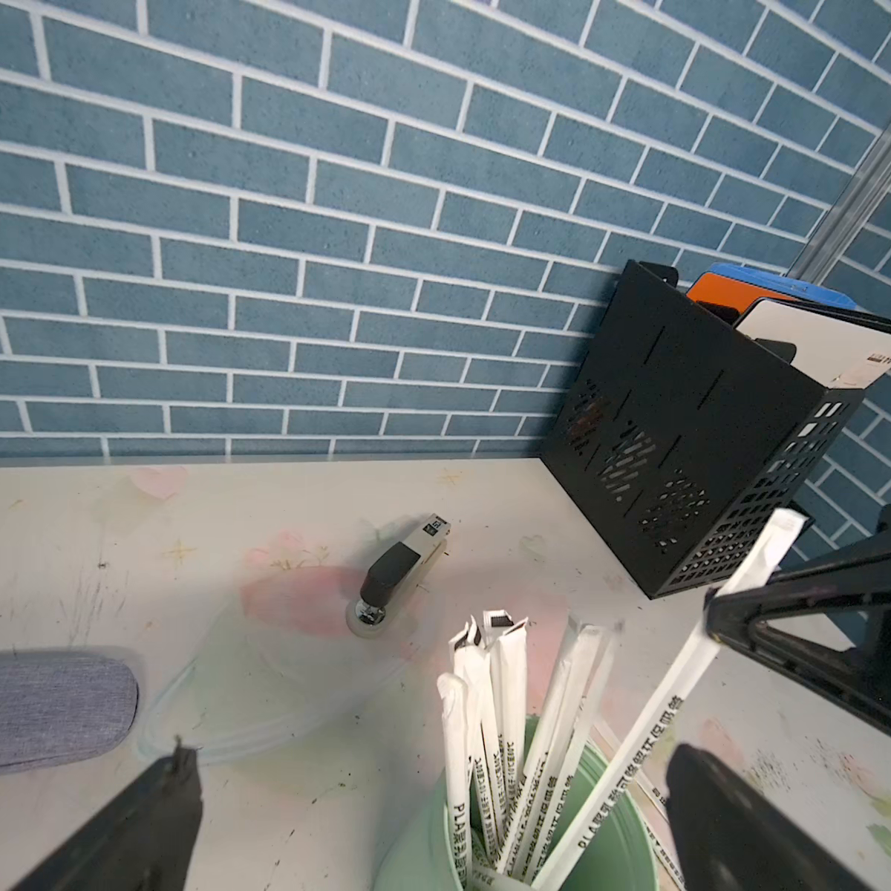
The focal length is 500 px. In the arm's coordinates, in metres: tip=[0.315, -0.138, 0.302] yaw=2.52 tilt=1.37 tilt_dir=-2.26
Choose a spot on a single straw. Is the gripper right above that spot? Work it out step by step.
Single straw: at (659, 719)
Spot straight below the gripper: below the picture
Offset right in the picture: about 0.119 m
Offset up in the picture: about 0.058 m
Picture right, in the arm's axes = (cos(yaw), sin(yaw)) = (cos(2.52), sin(2.52)) = (-0.813, 0.582)
Picture up, in the arm's axes = (-sin(yaw), cos(yaw)) = (-0.582, -0.813)
Move = offset right * picture right + offset up * picture up = 0.119 * (-0.813, 0.582) + 0.058 * (-0.582, -0.813) = (-0.131, 0.022) m
Target = tip + move = (0.315, -0.138) + (-0.131, 0.022) = (0.184, -0.116) m
Length of the move = sqrt((-0.131)^2 + 0.022^2) = 0.133 m
Lined up (within 0.02 m)? 0.133 >= 0.02, so no
